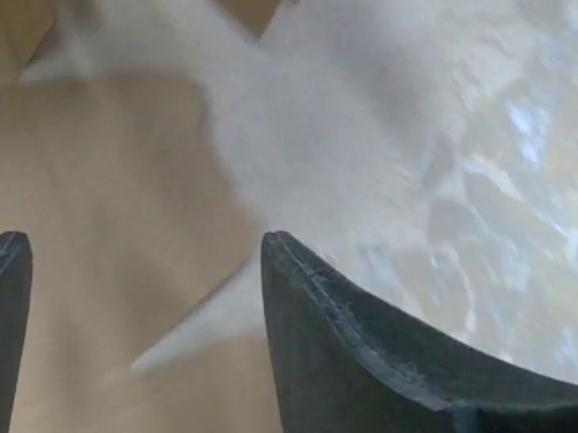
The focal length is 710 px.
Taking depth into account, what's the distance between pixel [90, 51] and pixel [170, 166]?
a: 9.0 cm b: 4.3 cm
b

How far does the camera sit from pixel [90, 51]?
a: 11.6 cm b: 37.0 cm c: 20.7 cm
c

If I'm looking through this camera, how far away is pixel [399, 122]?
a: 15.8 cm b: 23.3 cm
b

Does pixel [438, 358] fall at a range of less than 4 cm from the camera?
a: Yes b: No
b

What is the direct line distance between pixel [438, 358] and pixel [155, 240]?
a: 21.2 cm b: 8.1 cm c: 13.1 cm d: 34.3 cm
c

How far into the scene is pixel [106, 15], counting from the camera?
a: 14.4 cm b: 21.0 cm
b

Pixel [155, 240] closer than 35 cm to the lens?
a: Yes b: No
a

